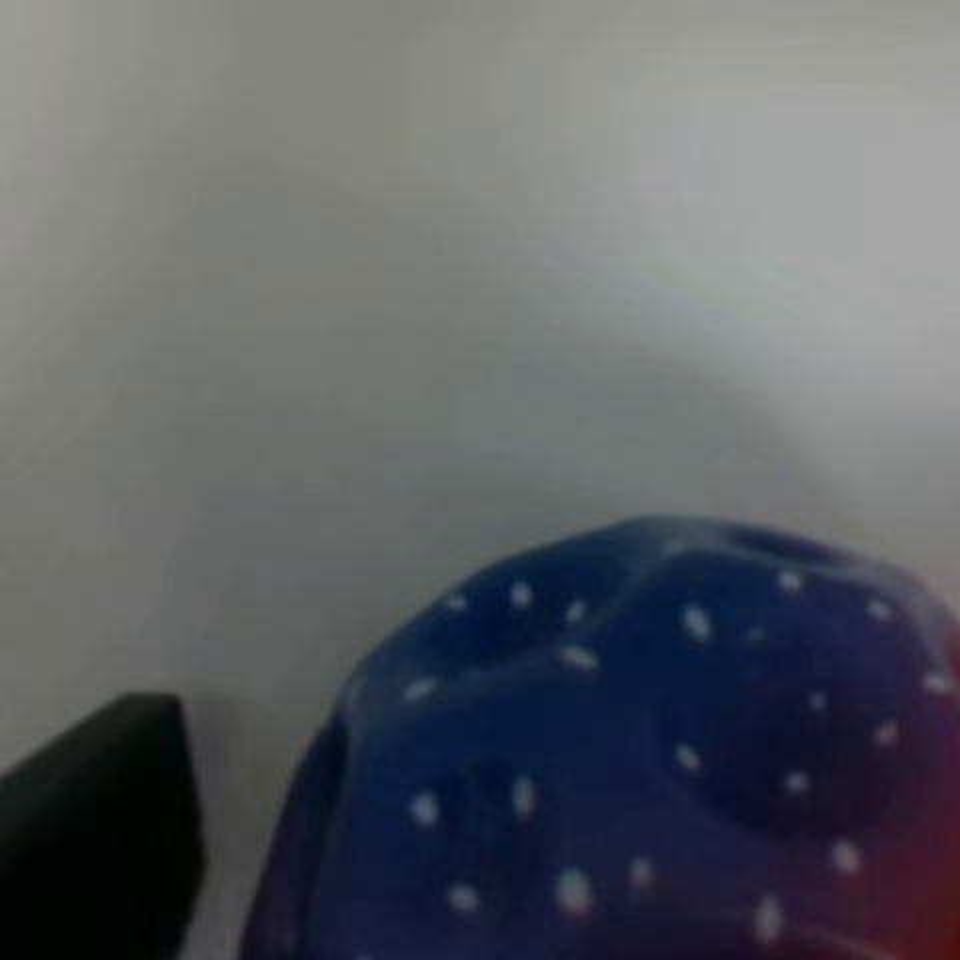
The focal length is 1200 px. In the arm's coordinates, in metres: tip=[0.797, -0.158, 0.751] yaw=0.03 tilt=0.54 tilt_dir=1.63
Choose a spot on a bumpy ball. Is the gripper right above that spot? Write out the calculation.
Bumpy ball: at (727, 821)
Spot straight below the gripper: (682, 797)
Offset right in the picture ≈ 0.002 m
Offset up in the picture ≈ 0.002 m
Picture right, in the arm's axes = (cos(yaw), sin(yaw)) = (cos(0.03), sin(0.03)) = (1.000, 0.030)
Picture up, in the arm's axes = (-sin(yaw), cos(yaw)) = (-0.030, 1.000)
Move = offset right × picture right + offset up × picture up = 0.002 × (1.000, 0.030) + 0.002 × (-0.030, 1.000) = (0.002, 0.002) m
New position = tip + move = (0.797, -0.158) + (0.002, 0.002) = (0.799, -0.156) m
Length of the move = √(0.002² + 0.002²) = 0.003 m
Lined up (within 0.02 m)? 0.003 < 0.02, so yes
